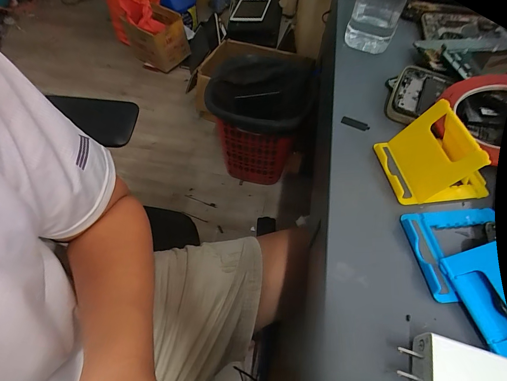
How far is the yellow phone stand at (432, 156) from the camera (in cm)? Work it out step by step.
Edge pixels: (426, 110), (486, 196)
Actual span ≈ 8.9 cm
Span in the image = √((486 − 426)² + (196 − 110)²) = 105 px
Focal length ≈ 290 px
Depth = focal length × actual span ÷ span in the image = 290 × 8.9 ÷ 105 = 24.6 cm
